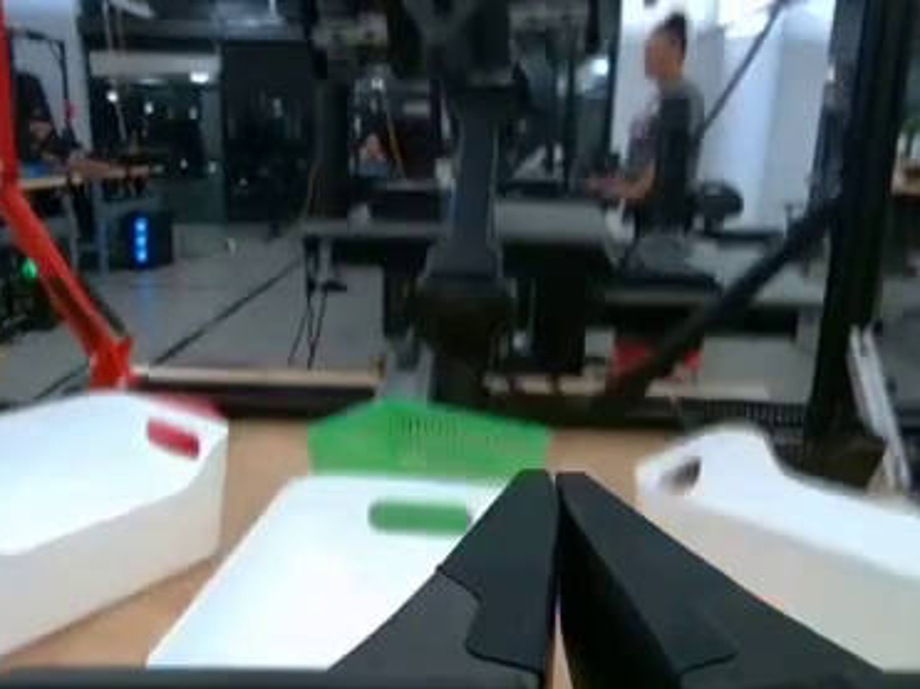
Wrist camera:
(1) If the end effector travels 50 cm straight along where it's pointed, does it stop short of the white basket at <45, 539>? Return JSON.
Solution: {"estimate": false}
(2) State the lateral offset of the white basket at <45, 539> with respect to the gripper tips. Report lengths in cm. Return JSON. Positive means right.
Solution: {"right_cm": -22.5}
